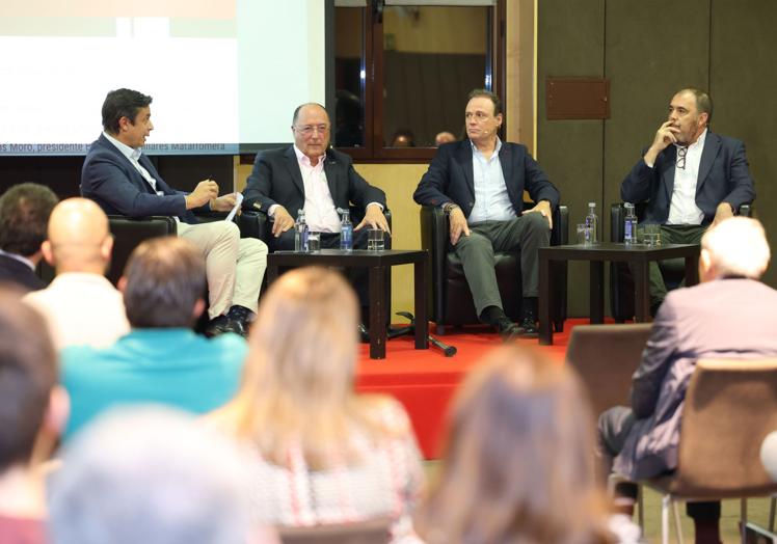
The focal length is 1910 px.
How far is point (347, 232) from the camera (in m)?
8.844
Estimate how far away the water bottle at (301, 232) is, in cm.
873.5
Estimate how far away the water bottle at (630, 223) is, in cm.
919.2
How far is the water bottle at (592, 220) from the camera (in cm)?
903.1
